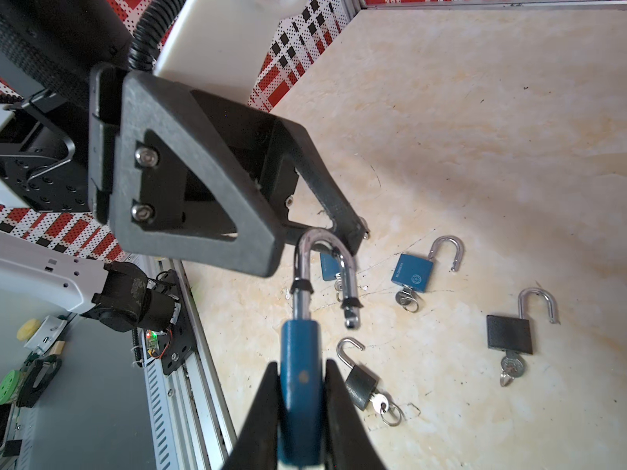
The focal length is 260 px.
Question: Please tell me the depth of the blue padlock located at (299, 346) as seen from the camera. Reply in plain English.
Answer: It's roughly 7.9 cm from the lens.

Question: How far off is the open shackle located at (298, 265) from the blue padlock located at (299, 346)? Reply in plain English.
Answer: It comes to 2.6 cm.

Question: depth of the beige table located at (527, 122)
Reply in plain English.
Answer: 34.2 cm, roughly.

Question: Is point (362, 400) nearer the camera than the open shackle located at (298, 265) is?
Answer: Nope

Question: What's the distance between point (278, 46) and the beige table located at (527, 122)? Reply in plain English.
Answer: I'd say 57.0 cm.

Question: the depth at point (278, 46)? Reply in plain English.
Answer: 65.5 cm, roughly.

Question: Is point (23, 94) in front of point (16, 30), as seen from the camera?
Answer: Nope

